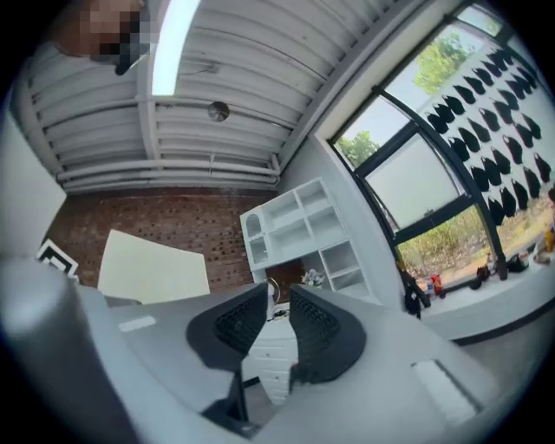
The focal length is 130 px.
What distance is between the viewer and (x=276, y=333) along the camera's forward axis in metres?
0.73

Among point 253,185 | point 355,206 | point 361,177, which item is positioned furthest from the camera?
point 253,185

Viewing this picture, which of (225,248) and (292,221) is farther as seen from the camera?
(225,248)

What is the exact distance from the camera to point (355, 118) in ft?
3.98

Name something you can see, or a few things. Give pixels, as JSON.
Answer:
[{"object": "panel", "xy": [152, 270]}]

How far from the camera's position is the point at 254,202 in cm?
193.7

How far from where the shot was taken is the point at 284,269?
164.3cm

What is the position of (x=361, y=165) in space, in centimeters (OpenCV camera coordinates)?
(88.7, -60.6, 122.9)

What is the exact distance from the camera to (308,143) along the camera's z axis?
1567 mm

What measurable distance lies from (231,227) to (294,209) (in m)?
0.82

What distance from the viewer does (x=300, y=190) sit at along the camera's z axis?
1274mm

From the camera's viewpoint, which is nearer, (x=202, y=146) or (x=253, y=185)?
(x=202, y=146)

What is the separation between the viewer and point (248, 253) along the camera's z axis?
128.7 cm

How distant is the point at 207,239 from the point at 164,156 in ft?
4.34

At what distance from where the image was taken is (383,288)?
2.812 feet

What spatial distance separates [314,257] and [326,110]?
184.0 cm

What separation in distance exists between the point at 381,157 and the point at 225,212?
1898mm

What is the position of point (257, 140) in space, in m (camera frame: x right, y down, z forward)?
(-0.306, -1.125, 1.640)
